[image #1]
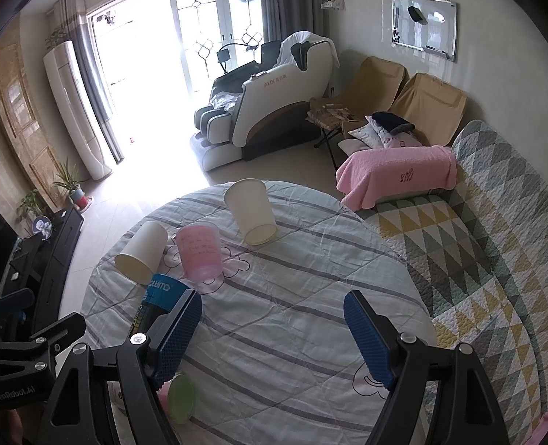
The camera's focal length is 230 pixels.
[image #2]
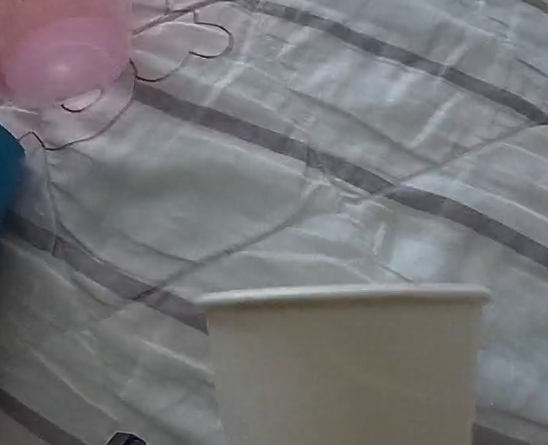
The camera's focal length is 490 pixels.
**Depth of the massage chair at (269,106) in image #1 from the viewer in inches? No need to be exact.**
60

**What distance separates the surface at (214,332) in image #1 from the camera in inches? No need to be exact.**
10

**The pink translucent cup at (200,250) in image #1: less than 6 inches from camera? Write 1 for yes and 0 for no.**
0

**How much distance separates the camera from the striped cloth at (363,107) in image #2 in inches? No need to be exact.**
7

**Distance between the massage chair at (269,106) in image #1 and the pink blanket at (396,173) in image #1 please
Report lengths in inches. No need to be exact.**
44

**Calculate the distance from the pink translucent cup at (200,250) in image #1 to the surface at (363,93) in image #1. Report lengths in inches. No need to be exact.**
73

